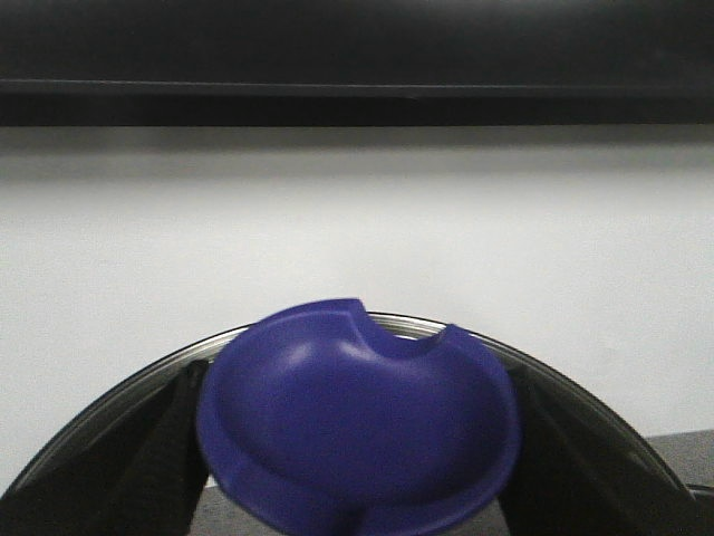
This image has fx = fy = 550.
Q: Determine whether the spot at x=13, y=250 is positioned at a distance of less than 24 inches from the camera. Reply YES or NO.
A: YES.
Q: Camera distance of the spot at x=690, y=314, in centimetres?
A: 48.8 centimetres.
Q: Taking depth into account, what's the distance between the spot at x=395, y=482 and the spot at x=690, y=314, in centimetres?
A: 48.4 centimetres.
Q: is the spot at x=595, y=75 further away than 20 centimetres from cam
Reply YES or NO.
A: YES.
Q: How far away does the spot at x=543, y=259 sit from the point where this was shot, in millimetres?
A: 438 millimetres.
